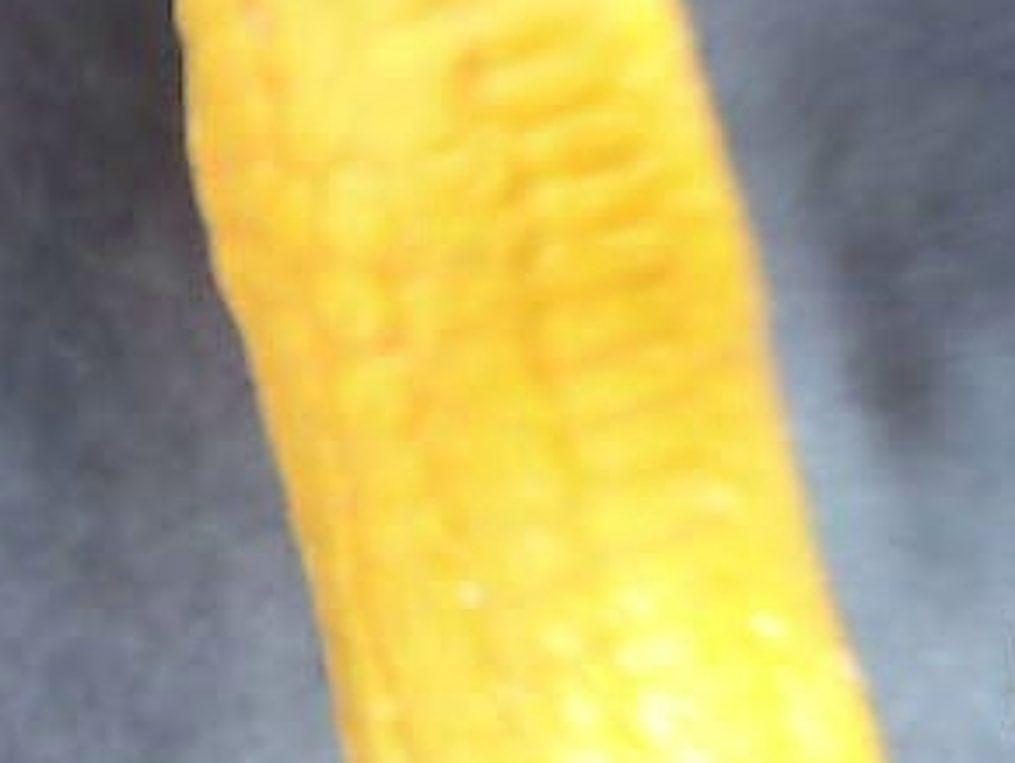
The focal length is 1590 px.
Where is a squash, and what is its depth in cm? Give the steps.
Position in the image: (523, 435)
Opposite edges: (272, 441), (763, 312)
Span in the image = sqrt((763 - 272)^2 + (441 - 312)^2) = 508 px
True span ≈ 3.8 cm
Distance = focal length * true span / span in the image = 1590 * 3.8 / 508 = 11.9 cm
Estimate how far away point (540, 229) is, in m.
0.108
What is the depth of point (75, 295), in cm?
14.0
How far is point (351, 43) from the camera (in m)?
0.109
